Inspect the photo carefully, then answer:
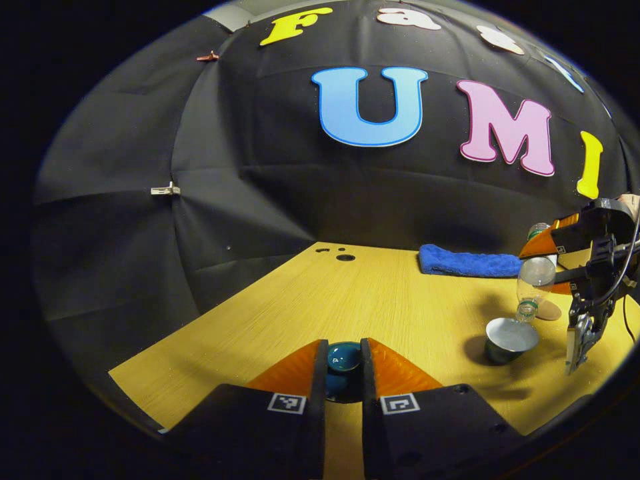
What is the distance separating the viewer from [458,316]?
0.286 m

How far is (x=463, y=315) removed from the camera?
0.940 ft

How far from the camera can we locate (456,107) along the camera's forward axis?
0.394 metres

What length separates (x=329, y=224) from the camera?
0.697 metres

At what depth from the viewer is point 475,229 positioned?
52.4 centimetres

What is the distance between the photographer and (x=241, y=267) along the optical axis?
730mm

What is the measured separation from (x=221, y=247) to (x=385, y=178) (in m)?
0.575

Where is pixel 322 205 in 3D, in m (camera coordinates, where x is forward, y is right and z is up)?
(0.668, 0.006, 0.125)

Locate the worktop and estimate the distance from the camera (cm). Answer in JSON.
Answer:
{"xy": [286, 300], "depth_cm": 36.7}

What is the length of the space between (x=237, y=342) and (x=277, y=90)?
74.1cm

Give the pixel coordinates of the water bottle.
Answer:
[536, 280]

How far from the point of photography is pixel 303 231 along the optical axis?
0.742m

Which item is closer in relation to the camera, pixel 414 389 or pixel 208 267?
pixel 414 389

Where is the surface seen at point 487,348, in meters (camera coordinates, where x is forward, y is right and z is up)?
(0.164, 0.199, -0.151)

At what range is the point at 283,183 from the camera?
2.162ft

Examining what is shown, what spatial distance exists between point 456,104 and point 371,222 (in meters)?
0.510

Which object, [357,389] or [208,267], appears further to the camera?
[208,267]

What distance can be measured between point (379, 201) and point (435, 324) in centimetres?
43.5

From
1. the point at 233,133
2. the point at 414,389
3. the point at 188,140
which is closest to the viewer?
the point at 414,389
